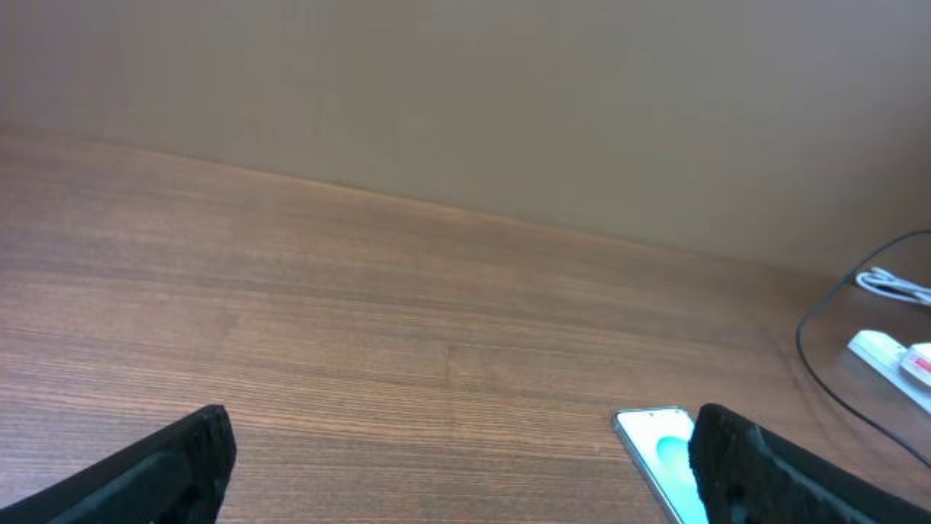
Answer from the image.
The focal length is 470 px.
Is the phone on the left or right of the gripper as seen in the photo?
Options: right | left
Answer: right
